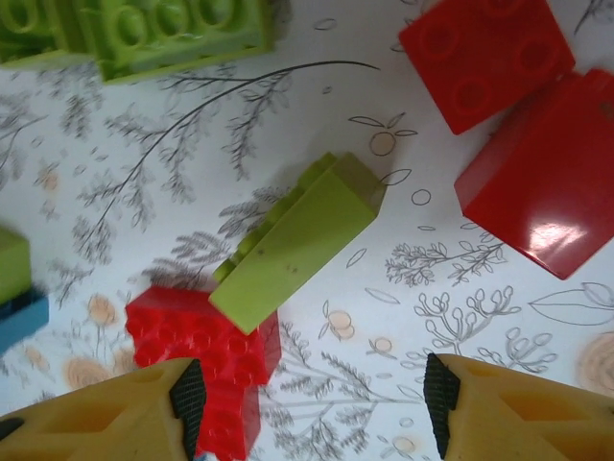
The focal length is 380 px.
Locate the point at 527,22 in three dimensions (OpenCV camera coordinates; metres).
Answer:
(0.051, -0.049, 0.088)

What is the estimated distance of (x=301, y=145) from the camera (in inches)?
5.26

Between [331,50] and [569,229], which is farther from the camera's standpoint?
[331,50]

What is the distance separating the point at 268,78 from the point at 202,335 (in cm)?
10.2

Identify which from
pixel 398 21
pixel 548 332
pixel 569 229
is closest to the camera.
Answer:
pixel 569 229

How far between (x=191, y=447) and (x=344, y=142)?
3.91 inches

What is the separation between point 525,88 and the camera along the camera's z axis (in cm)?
9.2

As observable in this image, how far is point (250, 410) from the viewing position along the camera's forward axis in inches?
6.96

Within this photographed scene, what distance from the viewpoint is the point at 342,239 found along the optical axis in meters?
0.108

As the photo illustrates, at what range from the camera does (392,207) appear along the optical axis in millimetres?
133

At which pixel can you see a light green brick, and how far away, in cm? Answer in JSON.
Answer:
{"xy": [293, 245], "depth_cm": 11.3}

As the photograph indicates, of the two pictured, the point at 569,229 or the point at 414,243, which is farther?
the point at 414,243

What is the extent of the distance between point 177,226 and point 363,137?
0.087 metres

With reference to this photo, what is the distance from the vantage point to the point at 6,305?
0.619ft

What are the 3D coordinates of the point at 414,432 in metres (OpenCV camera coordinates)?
(0.047, 0.090, 0.166)

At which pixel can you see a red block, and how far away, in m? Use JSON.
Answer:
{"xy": [206, 346], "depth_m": 0.153}

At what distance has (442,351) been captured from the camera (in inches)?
5.81

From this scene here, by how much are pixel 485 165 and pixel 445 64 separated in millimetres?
29

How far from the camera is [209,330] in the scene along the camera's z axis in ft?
0.494
